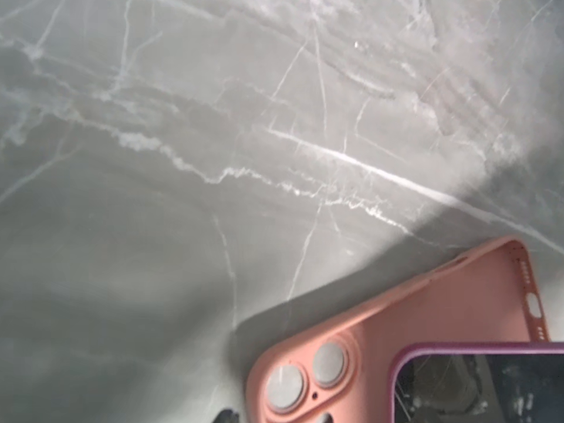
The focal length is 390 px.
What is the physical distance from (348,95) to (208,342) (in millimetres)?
102

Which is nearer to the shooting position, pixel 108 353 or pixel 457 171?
pixel 108 353

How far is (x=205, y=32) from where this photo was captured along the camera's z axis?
0.451 feet

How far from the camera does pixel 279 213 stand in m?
0.141

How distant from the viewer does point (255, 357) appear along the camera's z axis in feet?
0.434

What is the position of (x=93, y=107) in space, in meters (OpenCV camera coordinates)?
(-0.054, -0.028, 0.122)

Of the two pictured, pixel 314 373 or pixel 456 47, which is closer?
pixel 314 373

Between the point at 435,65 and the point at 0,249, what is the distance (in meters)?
0.179

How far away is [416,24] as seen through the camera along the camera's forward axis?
0.590 feet

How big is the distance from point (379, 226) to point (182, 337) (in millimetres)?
83

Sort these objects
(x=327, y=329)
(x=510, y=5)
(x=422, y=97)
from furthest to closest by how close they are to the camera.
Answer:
(x=510, y=5), (x=422, y=97), (x=327, y=329)

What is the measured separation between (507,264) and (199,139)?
0.517 ft

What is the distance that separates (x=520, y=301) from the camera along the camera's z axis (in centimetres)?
18.8

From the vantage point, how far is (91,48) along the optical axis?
12.3 centimetres

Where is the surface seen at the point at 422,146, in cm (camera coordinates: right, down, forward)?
(6.4, -2.8, 17.2)

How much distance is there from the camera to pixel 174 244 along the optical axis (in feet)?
0.414

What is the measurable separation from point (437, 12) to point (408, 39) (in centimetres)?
2.8

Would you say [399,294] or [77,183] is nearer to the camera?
[77,183]

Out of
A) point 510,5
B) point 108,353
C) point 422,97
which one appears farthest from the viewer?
point 510,5

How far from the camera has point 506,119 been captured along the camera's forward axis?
200 mm

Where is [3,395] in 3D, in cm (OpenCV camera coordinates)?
(-6.8, 4.3, 10.7)

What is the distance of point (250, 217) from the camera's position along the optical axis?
5.38 inches

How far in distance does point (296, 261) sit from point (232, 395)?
0.045 metres
